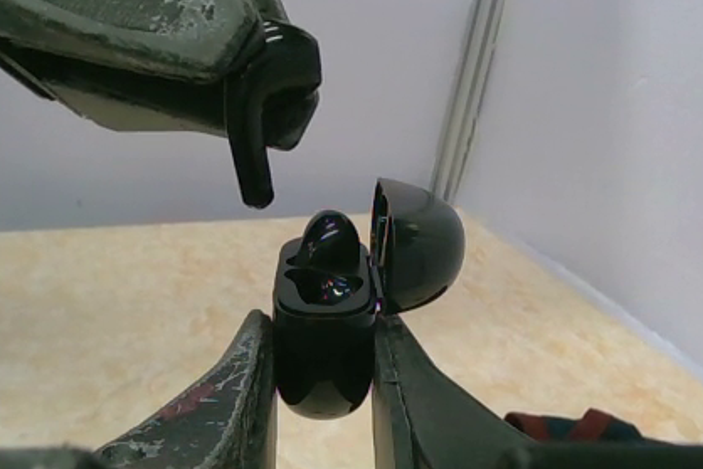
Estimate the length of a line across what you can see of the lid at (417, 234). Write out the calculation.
True span ≈ 2.6 cm
Edge pixels: (417, 187), (417, 306)
Apparent span = 306 − 187 = 119 px
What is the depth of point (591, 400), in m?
0.595
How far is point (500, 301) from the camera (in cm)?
73.5
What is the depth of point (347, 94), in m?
0.882
